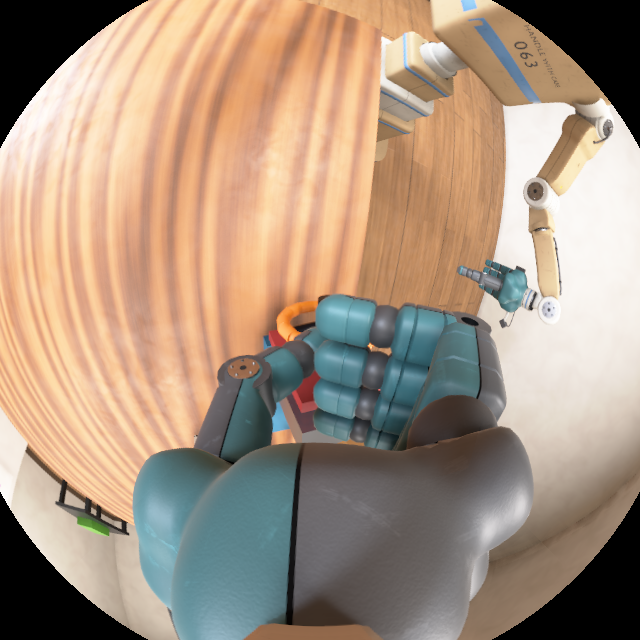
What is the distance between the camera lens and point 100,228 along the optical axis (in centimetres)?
15.7

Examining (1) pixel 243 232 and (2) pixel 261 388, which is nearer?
(2) pixel 261 388

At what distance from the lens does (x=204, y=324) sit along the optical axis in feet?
0.911

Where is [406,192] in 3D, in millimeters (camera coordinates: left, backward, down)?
(-561, -1176, -826)

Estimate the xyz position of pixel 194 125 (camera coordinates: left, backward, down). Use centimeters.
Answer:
(15.0, -15.6, -23.2)

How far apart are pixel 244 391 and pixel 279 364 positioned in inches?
1.20

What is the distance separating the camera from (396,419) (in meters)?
0.114

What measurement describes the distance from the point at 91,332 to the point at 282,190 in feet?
1.139

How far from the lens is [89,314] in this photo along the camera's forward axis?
0.615ft

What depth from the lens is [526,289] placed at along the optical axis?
40.2 cm

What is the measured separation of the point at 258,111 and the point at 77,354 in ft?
1.461

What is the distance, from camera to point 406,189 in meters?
1.166

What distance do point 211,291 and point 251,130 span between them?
0.712 feet

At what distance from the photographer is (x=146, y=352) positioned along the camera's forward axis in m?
0.253

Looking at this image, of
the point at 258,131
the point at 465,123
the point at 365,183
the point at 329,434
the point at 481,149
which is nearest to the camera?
the point at 329,434

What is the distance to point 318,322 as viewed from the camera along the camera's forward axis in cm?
11.3

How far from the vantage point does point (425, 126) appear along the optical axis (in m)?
0.979

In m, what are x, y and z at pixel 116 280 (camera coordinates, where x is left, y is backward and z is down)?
(0.266, -0.195, -0.052)

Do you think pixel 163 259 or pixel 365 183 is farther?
pixel 365 183

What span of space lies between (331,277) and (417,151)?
56.70 inches

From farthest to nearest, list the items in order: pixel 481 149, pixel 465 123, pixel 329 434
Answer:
1. pixel 481 149
2. pixel 465 123
3. pixel 329 434

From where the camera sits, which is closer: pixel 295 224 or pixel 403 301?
pixel 295 224

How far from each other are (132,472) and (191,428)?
0.316 metres
